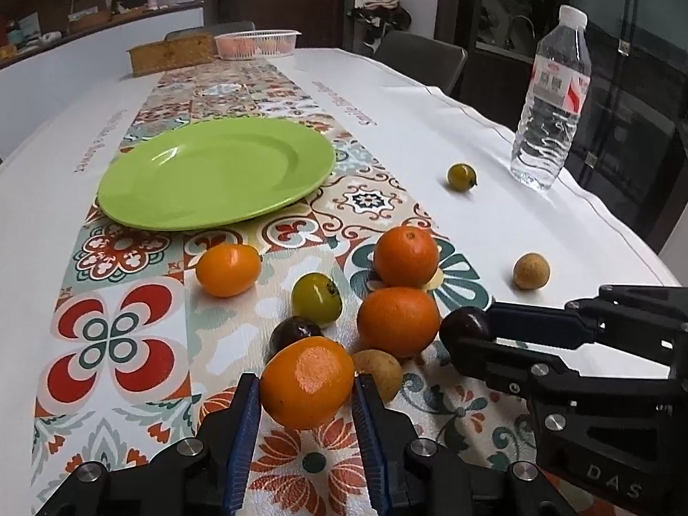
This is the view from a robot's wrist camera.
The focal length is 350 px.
Q1. How much is the width of the orange?
A1. 0.034m

Q2. For this image, determine the depth of the orange.
A2. 0.107m

